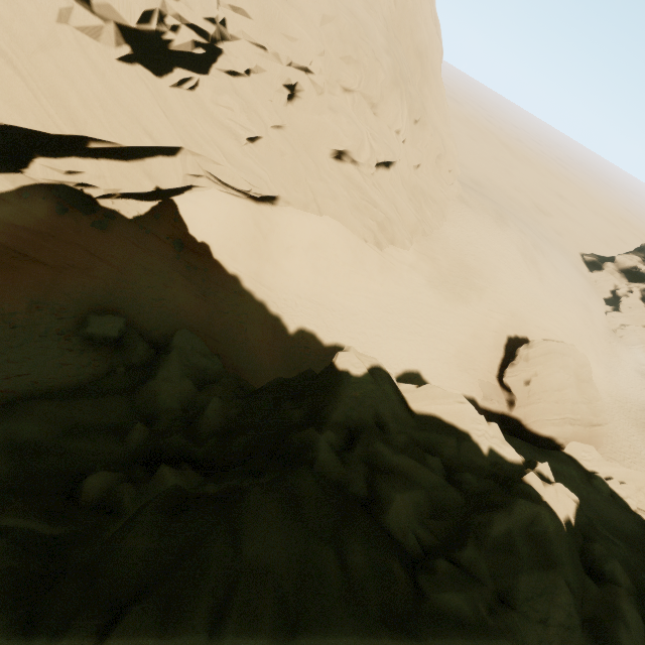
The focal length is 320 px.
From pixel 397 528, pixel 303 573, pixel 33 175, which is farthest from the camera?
pixel 33 175

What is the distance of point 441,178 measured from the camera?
35562 millimetres

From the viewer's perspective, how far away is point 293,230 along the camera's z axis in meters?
23.9

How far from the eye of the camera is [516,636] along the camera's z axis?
539cm

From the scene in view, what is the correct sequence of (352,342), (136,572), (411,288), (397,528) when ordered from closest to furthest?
1. (136,572)
2. (397,528)
3. (352,342)
4. (411,288)

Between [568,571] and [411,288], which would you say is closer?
[568,571]

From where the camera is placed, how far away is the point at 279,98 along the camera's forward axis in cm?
2041

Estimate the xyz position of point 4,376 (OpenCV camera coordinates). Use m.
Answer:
(-11.39, 1.93, 11.55)

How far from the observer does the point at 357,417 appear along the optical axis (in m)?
8.88

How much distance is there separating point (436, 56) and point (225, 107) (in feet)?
76.4

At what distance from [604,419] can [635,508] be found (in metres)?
14.1

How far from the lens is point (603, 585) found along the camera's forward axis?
6906 millimetres

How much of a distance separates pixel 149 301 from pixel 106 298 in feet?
6.10

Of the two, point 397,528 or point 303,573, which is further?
point 397,528

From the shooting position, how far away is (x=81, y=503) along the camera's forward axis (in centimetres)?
816

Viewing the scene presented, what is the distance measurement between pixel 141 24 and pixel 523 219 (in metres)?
81.0

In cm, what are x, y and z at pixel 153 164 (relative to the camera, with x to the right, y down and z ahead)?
(-905, -845, 1728)

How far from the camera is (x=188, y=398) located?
12352 mm

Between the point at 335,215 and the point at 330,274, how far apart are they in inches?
181

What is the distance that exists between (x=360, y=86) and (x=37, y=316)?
23.2m

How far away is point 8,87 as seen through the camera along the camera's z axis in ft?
38.2

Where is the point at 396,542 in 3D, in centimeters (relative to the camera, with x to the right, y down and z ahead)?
(142, 422, 619)

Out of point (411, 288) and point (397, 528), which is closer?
point (397, 528)
